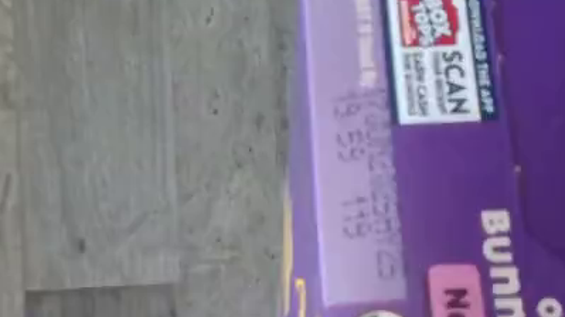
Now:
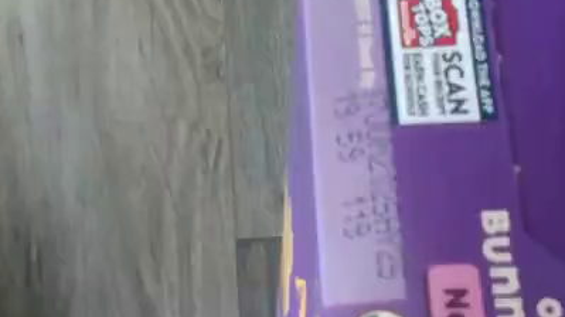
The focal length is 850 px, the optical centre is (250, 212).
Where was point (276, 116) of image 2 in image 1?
[74, 149]
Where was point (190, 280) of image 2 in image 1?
out of view
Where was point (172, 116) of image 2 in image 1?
out of view
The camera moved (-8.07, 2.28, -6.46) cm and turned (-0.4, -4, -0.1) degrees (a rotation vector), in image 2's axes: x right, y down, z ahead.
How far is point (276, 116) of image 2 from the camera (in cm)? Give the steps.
Match in image 1: (74, 149)
Lens distortion: small
Without the rotation = (74, 149) rotated by (0.4, 4, 0.1) degrees = (135, 144)
Disparity in x = 135 - 276 = -141 px
Pixels from centre = 135 - 250 = -115 px
Depth = (focal length * move right - pixels from centre * move ahead) / disparity = (850 * (-8.07) - (-115) * (-6.46)) / (-141) = (-6859.5 - 742.9) / (-141) = -7602.4 / (-141) = 53.9 cm
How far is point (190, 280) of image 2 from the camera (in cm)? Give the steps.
Match in image 1: out of view, so can't triangulate
Depth ~ 53.8 cm
